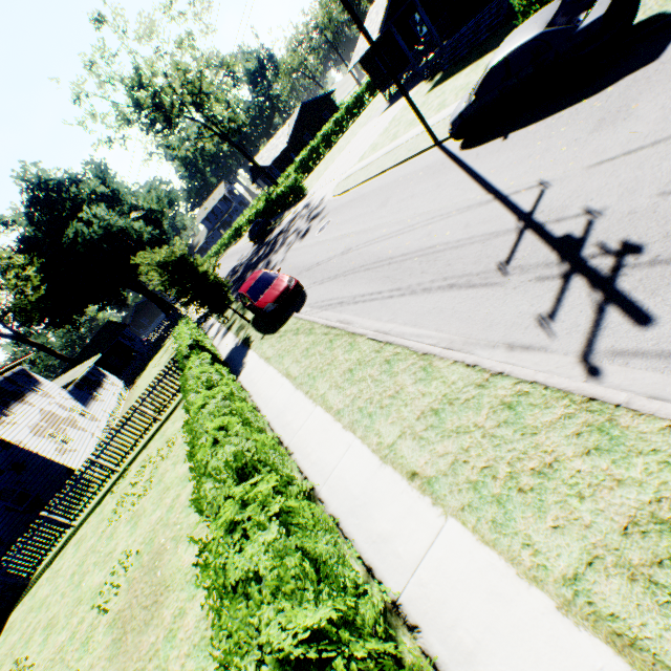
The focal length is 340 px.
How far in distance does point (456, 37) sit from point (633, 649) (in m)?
28.5

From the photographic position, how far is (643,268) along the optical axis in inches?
167

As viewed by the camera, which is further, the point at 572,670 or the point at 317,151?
the point at 317,151

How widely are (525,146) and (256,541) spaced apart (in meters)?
10.0

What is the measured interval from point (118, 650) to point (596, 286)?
11.4 m

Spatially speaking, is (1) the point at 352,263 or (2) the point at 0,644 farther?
(2) the point at 0,644

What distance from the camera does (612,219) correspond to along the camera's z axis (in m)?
5.06

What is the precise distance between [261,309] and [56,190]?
56076 mm

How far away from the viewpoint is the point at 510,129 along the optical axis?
957 centimetres

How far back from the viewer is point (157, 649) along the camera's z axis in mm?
6344

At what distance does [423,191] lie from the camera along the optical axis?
11.4 meters

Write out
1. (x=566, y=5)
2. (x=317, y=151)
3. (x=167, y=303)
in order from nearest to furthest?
(x=566, y=5)
(x=317, y=151)
(x=167, y=303)

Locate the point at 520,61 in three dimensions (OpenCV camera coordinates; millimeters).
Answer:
(4757, -7048, 8625)

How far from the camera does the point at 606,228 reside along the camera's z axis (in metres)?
5.05

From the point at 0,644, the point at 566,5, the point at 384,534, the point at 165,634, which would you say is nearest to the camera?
the point at 384,534

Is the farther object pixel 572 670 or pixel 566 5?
pixel 566 5

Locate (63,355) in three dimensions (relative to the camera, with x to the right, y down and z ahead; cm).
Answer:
(-3084, 232, 3803)

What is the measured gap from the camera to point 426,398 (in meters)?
5.33

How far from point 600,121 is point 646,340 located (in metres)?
5.69

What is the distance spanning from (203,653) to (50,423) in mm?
23345

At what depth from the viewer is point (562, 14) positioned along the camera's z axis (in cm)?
786

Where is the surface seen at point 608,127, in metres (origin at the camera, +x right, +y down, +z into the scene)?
(5.28, -4.02, 6.48)

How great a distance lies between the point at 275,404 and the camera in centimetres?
905
